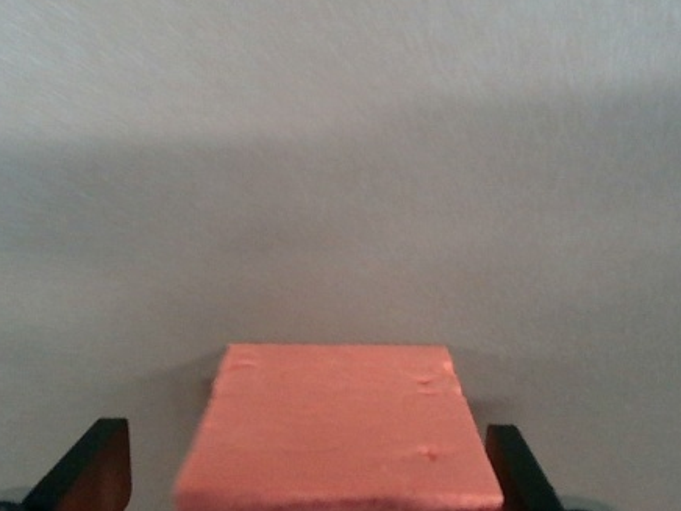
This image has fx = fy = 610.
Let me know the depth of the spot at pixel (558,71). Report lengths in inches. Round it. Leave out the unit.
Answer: 6
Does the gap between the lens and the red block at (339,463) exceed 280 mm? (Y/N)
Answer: N
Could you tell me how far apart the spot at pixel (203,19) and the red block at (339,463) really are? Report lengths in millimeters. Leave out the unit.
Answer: 107
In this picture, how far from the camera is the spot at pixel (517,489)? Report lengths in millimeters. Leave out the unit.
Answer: 122
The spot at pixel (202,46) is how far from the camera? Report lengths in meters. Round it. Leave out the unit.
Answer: 0.15
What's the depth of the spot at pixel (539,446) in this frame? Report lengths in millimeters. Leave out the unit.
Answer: 174
